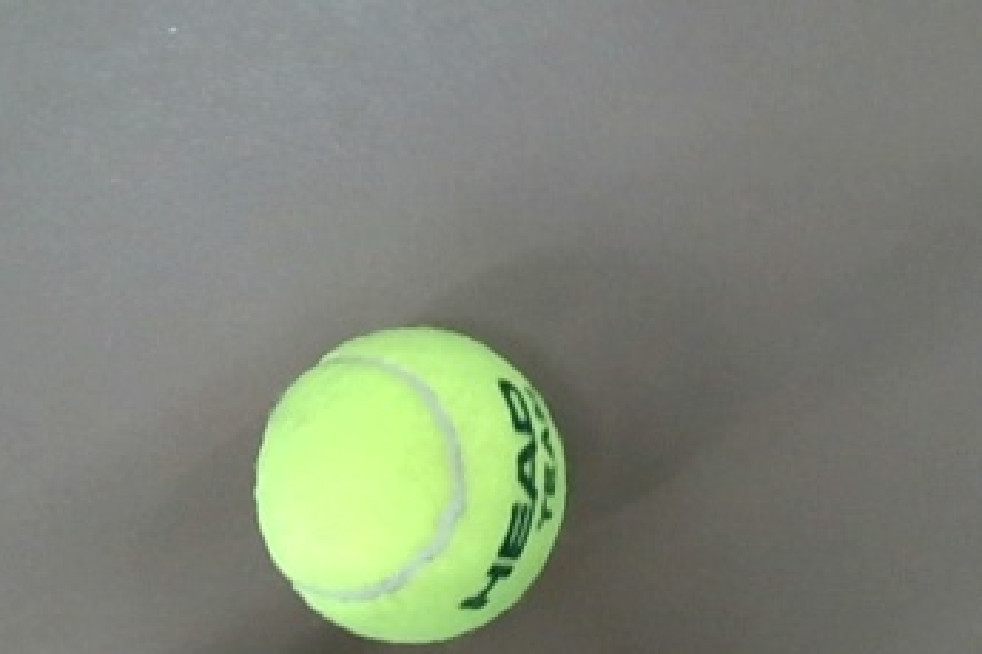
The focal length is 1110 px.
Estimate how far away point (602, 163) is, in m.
0.26
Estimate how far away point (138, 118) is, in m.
0.26
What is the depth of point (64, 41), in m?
0.26
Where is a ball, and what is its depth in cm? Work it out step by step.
Pixel: (411, 481)
Opposite edges: (411, 328), (411, 644)
Size in the image = 644 - 328 = 316 px
True size ~ 6.5 cm
Depth = focal length * true size / size in the image = 1110 * 6.5 / 316 = 22.8 cm
